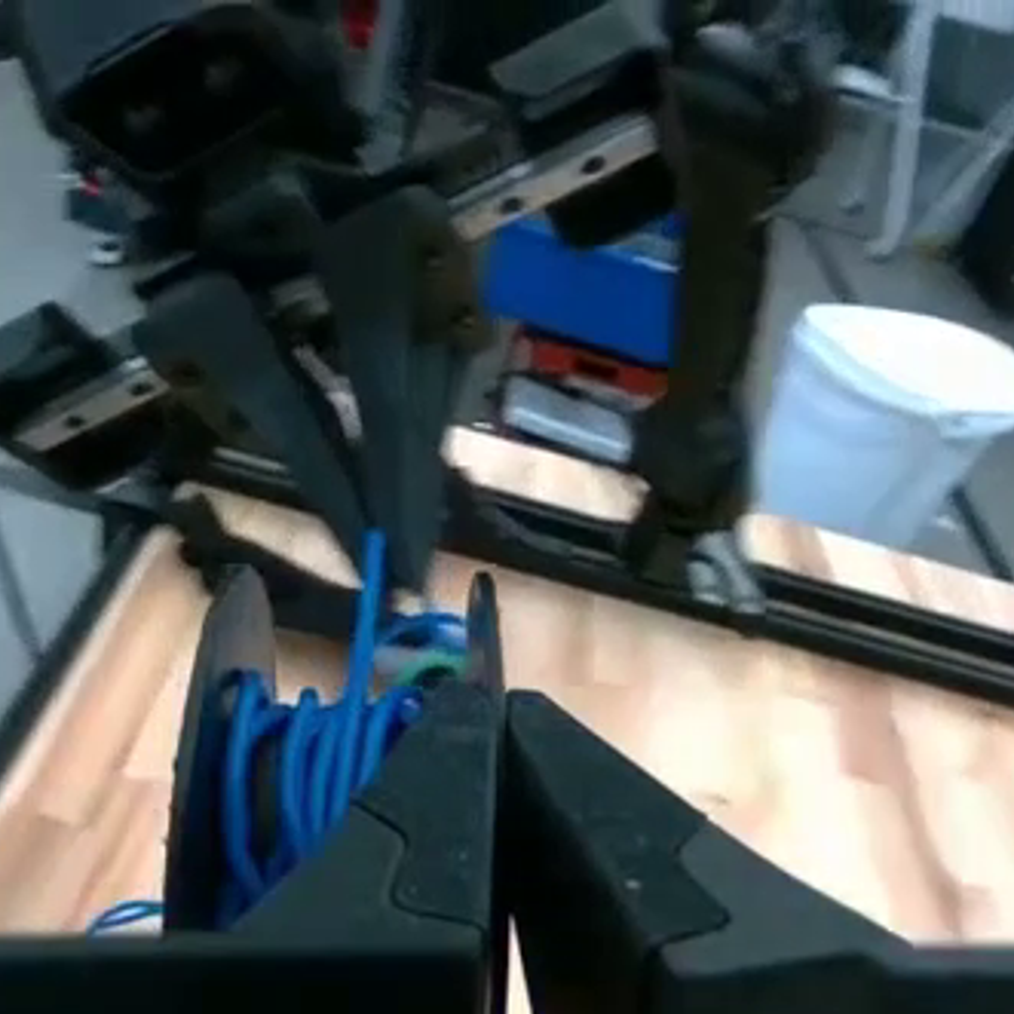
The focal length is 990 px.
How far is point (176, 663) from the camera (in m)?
0.600
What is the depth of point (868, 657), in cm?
75.2
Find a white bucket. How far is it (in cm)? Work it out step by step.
Location: (905, 387)
Endpoints: (776, 393), (982, 452)
Size in the image = √((982 − 776)² + (452 − 393)²) = 214 px
Real size ≈ 37.1 cm
Distance from the camera = focal length × real size / size in the image = 990 × 37.1 / 214 = 171.6 cm
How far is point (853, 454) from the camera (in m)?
1.772
